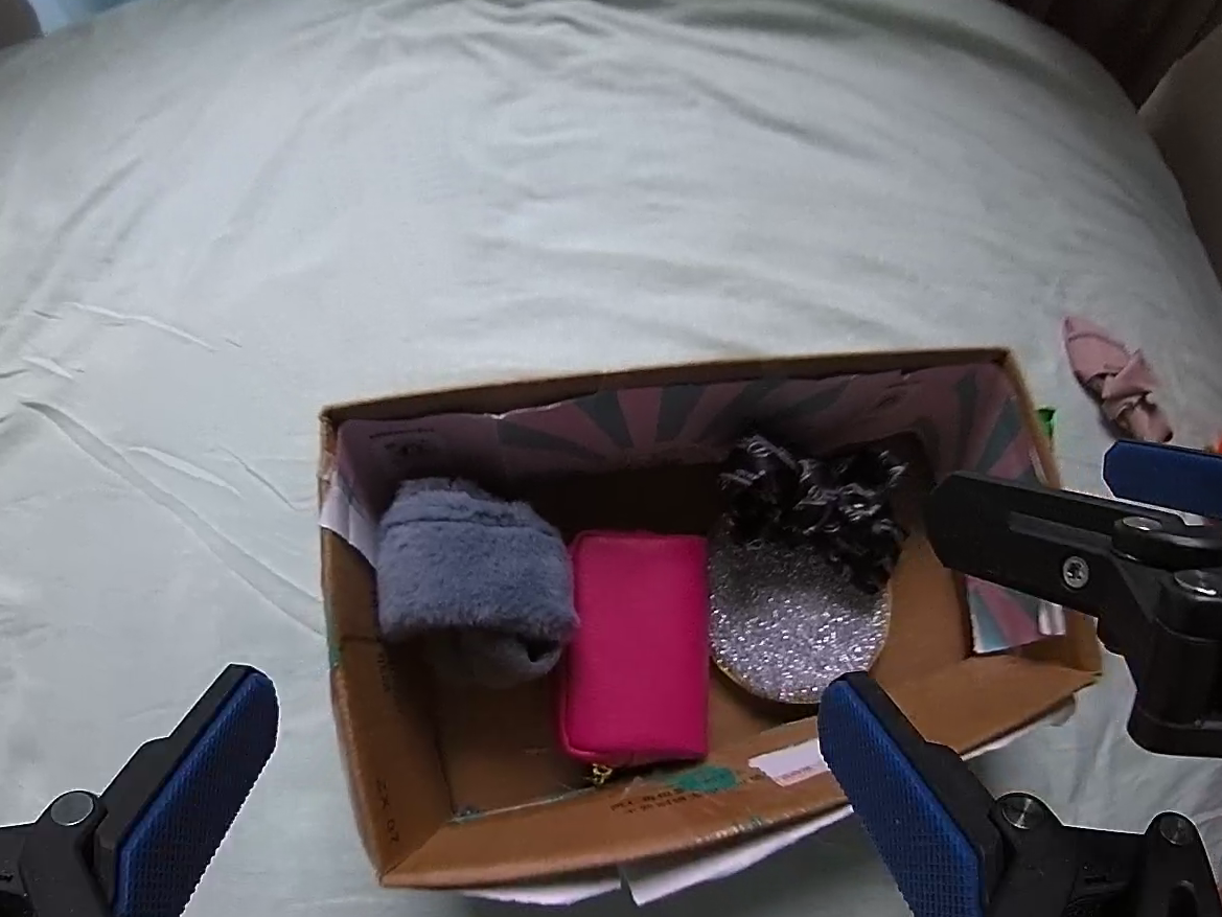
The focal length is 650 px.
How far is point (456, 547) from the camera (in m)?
0.22
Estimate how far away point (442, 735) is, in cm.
26.8
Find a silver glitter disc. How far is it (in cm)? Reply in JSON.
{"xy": [789, 619], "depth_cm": 27.8}
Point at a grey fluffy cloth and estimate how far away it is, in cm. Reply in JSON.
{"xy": [465, 582], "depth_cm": 21.2}
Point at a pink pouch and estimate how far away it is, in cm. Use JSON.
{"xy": [640, 646], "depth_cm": 25.2}
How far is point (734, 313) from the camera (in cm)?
33.6
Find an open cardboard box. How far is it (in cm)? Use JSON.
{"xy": [405, 823], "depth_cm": 20.2}
